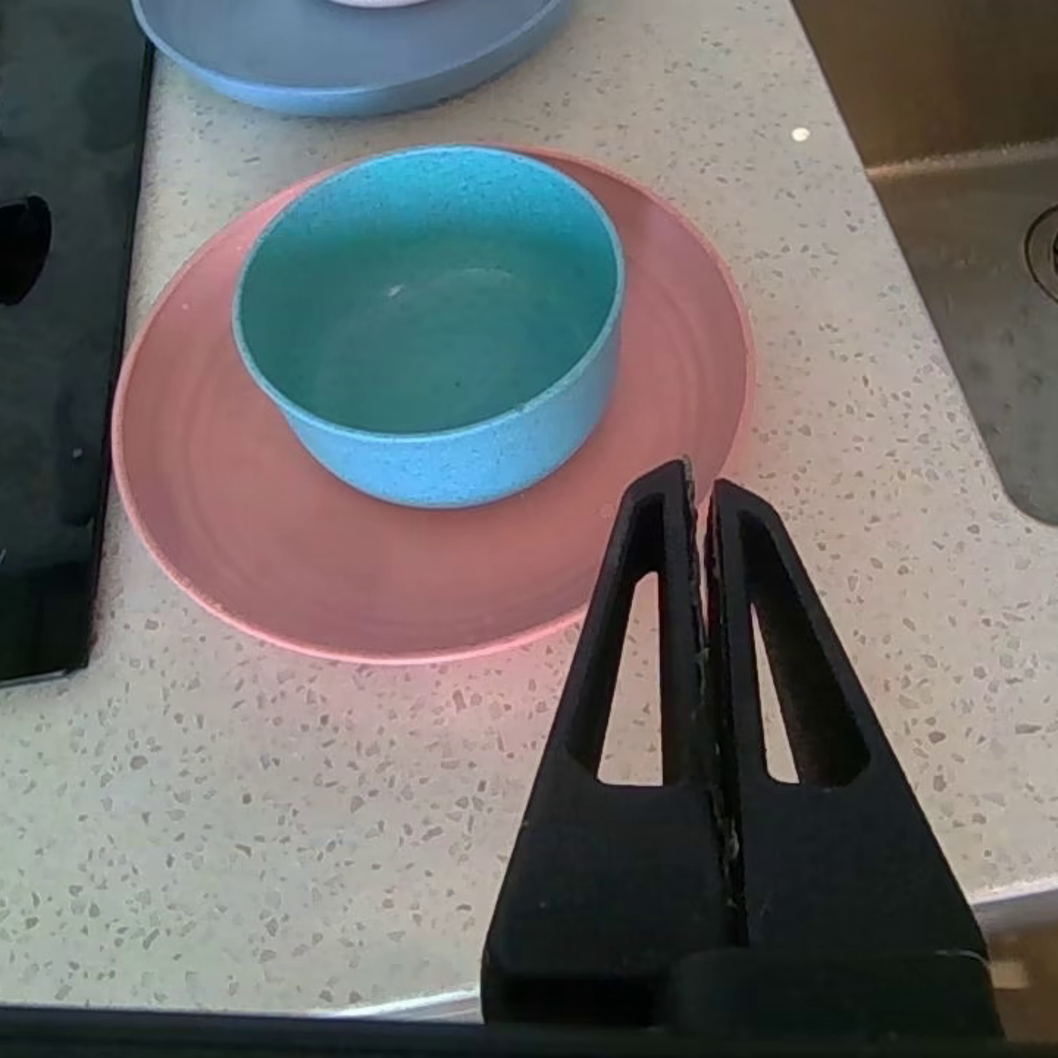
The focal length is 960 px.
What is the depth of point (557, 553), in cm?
30.3
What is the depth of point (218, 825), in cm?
28.3
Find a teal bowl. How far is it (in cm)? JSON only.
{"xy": [428, 318], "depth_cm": 34.4}
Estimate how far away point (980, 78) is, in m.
0.639
